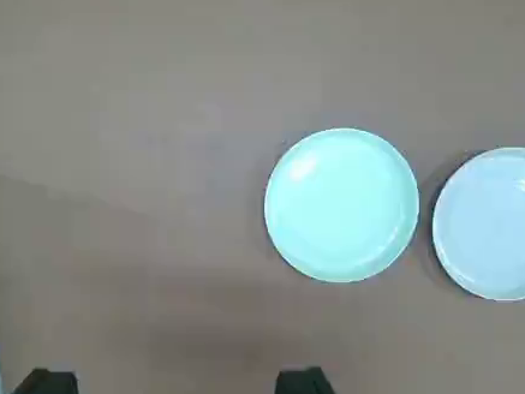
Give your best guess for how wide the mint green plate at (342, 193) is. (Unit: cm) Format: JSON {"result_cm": 18.5}
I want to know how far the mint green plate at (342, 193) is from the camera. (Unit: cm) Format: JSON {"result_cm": 57.2}
